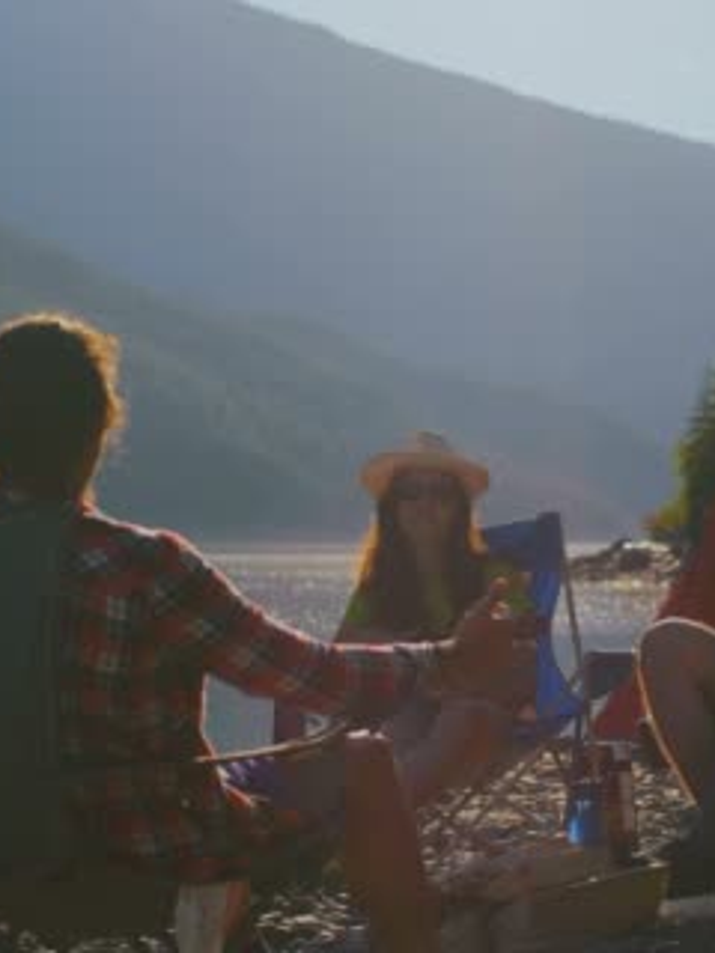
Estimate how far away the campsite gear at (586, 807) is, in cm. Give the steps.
Edge pixels: (584, 775), (584, 848)
Real size ≈ 19.0 cm
Apparent size = 848 - 775 = 73 px
Focal length ≈ 1800 px
Depth = focal length × real size / apparent size = 1800 × 19.0 / 73 = 468.5 cm
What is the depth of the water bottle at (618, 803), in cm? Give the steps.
Edge pixels: (614, 743), (624, 865)
Real size ≈ 32.2 cm
Apparent size = √((624 - 614)² + (865 - 743)²) = 122 px
Depth = focal length × real size / apparent size = 1800 × 32.2 / 122 = 475.1 cm
